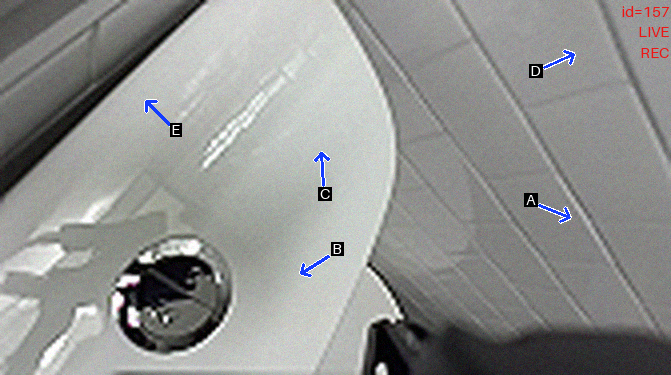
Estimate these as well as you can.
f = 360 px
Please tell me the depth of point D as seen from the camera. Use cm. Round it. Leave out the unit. 26
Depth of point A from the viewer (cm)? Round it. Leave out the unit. 38
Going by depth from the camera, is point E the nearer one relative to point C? yep
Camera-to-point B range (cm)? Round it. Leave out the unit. 26
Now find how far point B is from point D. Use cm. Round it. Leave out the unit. 26
